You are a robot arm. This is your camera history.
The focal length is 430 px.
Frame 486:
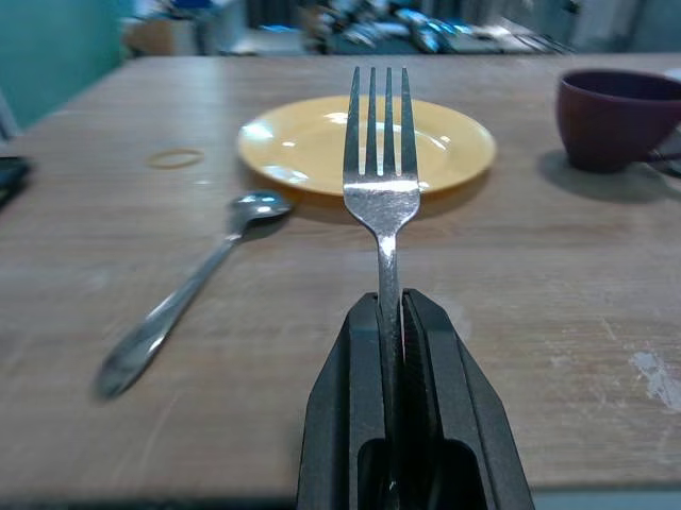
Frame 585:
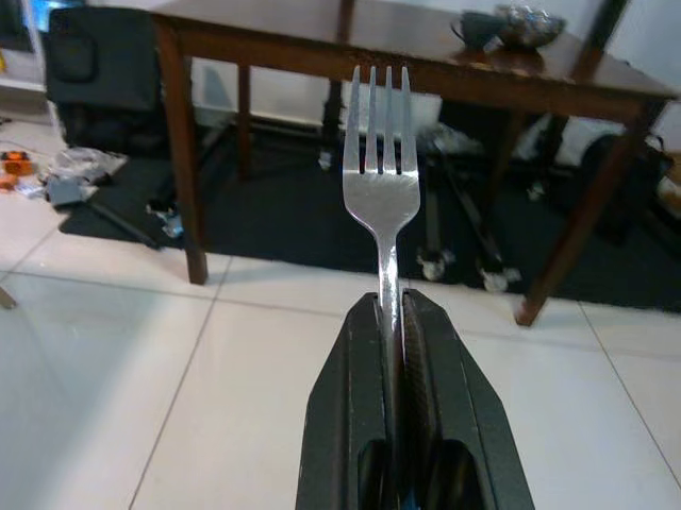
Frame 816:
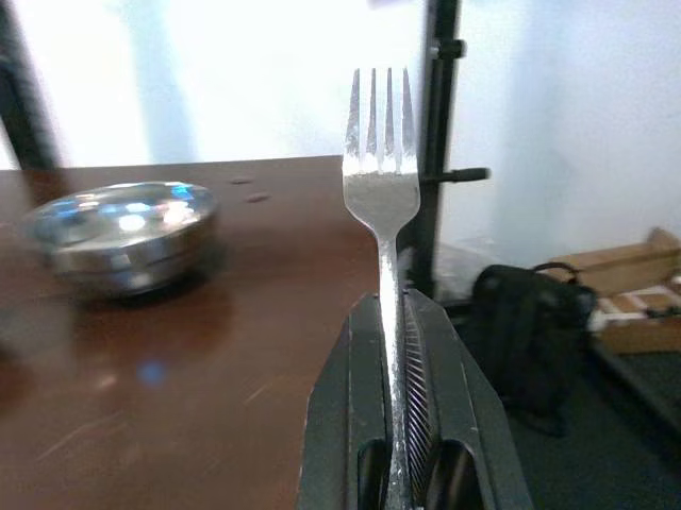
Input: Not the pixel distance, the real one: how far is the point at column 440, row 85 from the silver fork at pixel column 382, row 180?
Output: 845 mm.
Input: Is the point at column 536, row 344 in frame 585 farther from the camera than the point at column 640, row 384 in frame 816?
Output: Yes.
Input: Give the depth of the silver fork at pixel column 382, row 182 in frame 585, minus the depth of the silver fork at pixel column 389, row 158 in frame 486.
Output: -23 mm.
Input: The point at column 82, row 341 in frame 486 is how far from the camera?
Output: 189 mm.
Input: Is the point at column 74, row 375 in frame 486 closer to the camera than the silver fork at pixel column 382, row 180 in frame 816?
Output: No.
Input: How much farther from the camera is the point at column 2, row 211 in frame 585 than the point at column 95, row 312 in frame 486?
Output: 1086 mm.
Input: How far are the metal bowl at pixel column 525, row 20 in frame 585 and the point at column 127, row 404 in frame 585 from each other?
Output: 1133 mm.
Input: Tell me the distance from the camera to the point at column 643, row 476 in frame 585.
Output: 870 mm.
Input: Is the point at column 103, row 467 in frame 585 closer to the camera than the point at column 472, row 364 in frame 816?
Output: No.
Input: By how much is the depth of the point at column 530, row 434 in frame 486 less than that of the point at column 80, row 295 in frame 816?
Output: 222 mm.
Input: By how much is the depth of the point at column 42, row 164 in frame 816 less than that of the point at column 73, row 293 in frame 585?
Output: 170 mm.
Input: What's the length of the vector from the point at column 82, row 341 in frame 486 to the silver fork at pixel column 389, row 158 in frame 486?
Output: 154 mm.
